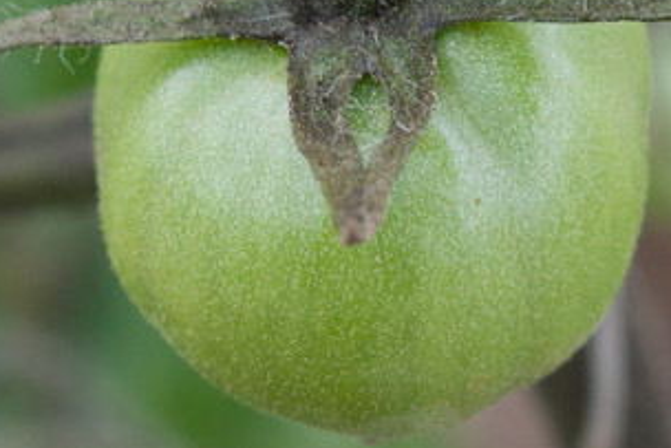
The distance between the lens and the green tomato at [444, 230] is 0.167 m.
